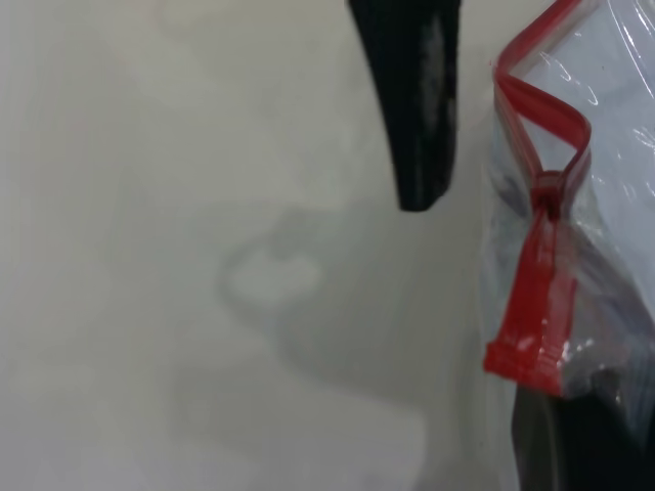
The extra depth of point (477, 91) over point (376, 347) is 6.9 cm.
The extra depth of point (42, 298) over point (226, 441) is 4.3 cm.
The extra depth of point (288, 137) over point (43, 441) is 7.4 cm.
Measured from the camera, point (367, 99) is 34.5 cm away.
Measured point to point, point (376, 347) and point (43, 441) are 14.3 cm apart.
